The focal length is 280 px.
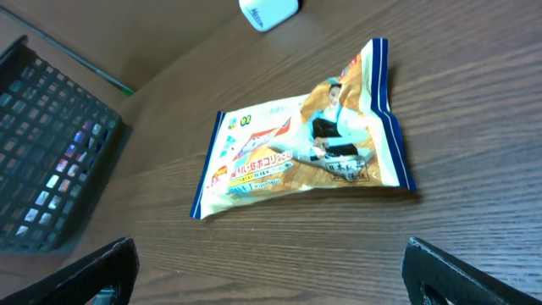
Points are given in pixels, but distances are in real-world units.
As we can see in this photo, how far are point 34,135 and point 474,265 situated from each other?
692mm

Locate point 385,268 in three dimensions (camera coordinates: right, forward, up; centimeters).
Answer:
(7.3, 16.9, -7.3)

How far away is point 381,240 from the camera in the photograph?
0.180 metres

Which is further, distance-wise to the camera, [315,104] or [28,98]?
[28,98]

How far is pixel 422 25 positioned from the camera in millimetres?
247

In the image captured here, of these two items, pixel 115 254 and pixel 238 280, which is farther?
pixel 238 280

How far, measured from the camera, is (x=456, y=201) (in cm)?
16.2

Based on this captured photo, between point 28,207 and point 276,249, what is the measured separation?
51.6 cm

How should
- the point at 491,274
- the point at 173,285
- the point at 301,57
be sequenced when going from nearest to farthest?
the point at 491,274 < the point at 173,285 < the point at 301,57

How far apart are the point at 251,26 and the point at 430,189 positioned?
1.514 feet

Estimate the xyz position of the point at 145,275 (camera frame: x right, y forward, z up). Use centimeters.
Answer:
(-15.5, 34.3, -15.6)

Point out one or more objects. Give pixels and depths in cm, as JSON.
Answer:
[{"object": "packet", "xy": [305, 147], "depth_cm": 19.8}]

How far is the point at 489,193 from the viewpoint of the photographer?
0.154 m

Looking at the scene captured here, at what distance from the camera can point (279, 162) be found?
0.694 feet

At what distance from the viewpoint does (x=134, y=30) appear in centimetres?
76.3

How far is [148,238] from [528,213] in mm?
398

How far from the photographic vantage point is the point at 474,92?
0.187m

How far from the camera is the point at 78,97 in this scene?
0.622 m
